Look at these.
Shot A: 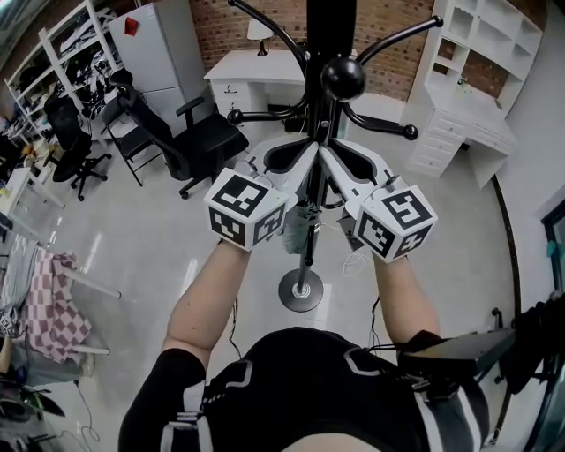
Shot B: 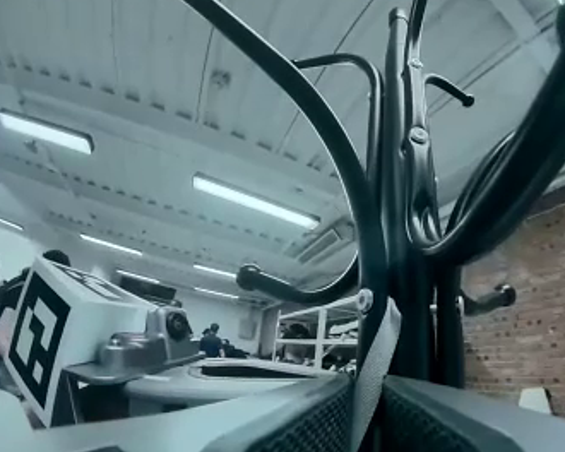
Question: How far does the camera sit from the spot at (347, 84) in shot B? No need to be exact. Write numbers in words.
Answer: five feet

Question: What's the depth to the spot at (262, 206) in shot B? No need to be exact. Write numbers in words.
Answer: eight feet

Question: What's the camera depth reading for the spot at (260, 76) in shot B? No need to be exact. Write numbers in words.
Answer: six feet

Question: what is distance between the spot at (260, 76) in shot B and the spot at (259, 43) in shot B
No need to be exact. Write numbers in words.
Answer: six feet

